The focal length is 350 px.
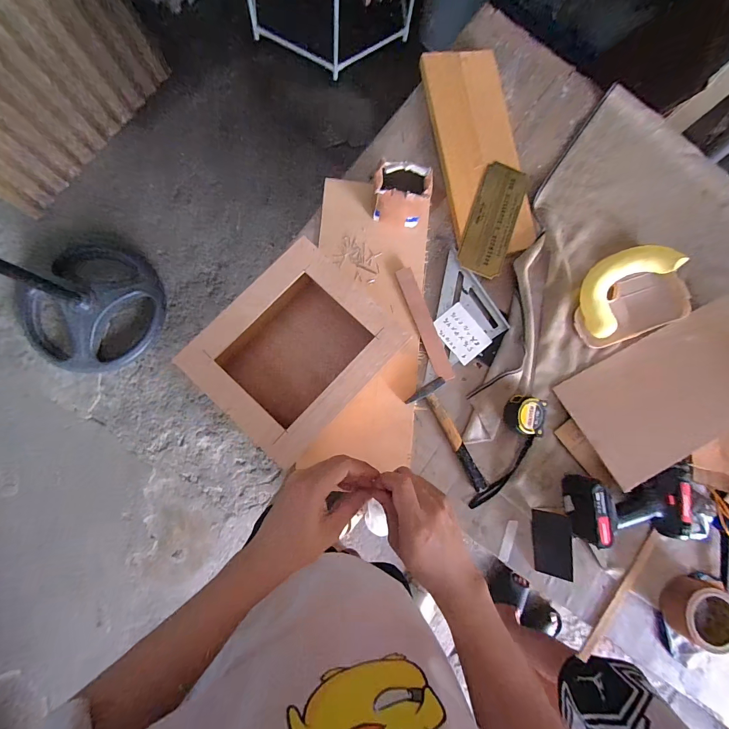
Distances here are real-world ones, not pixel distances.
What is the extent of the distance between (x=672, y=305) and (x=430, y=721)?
77.3 centimetres

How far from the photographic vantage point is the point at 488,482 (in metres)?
0.610

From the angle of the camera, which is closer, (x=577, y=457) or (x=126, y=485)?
(x=577, y=457)

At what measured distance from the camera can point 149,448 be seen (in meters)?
1.261

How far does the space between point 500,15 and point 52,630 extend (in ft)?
7.226

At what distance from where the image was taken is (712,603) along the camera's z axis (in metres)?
0.592

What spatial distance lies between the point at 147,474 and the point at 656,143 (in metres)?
1.696

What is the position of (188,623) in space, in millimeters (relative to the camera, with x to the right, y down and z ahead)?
(-157, 231, 311)

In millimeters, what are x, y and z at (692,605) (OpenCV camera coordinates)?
(547, 402, 582)

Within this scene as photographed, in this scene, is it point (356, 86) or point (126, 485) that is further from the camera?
point (356, 86)

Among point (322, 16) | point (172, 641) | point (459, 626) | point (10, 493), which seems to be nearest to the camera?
point (172, 641)

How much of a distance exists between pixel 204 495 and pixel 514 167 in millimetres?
1335

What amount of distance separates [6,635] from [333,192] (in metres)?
1.805

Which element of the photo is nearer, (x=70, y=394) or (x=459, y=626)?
(x=459, y=626)

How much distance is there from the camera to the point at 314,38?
1.471 m

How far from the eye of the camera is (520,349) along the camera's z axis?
62.7 centimetres

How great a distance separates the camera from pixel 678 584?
59.8 centimetres

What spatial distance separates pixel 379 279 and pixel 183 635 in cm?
54.4

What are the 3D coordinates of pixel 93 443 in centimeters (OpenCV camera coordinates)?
(-96.8, 28.3, 124.3)

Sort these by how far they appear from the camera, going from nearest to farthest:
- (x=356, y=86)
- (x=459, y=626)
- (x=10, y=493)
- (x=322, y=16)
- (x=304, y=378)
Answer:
1. (x=459, y=626)
2. (x=304, y=378)
3. (x=10, y=493)
4. (x=322, y=16)
5. (x=356, y=86)

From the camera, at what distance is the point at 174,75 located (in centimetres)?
145.5

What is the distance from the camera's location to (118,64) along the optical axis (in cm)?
130.7

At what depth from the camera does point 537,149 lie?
70.3cm
